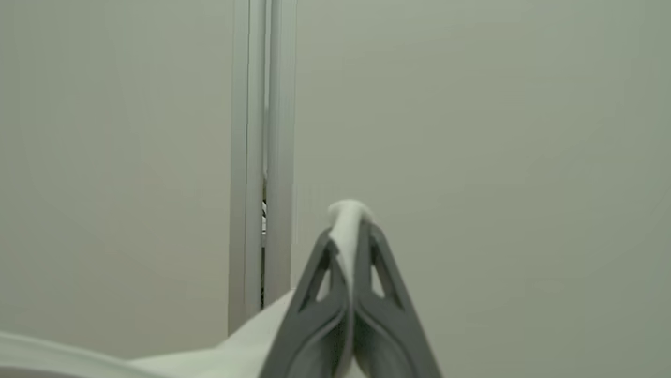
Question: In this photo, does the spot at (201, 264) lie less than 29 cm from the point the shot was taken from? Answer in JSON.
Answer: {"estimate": false}

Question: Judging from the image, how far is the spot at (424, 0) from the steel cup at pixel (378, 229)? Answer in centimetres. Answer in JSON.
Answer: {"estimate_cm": null}

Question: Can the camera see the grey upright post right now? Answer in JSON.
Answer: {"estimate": true}

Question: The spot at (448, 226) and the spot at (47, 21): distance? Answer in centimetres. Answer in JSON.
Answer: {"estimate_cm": 54.0}

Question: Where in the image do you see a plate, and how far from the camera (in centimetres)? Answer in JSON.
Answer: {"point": null, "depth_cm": null}

